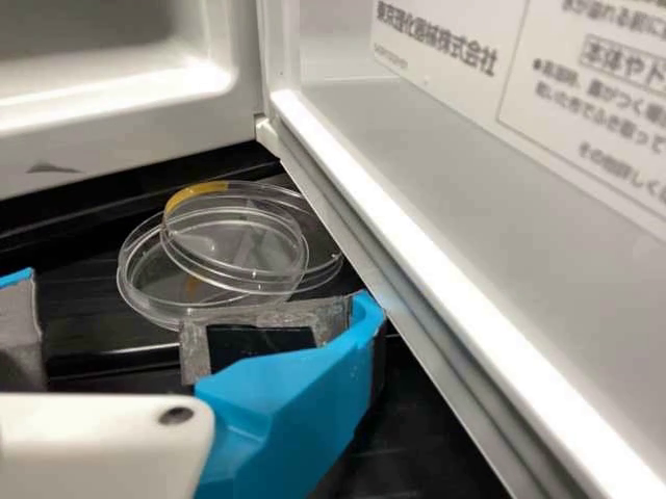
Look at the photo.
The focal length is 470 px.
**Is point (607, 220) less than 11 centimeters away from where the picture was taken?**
yes

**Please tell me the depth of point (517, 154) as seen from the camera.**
9.3 centimeters

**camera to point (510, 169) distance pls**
9.6 centimeters

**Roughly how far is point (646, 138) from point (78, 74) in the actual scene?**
31.0 centimeters

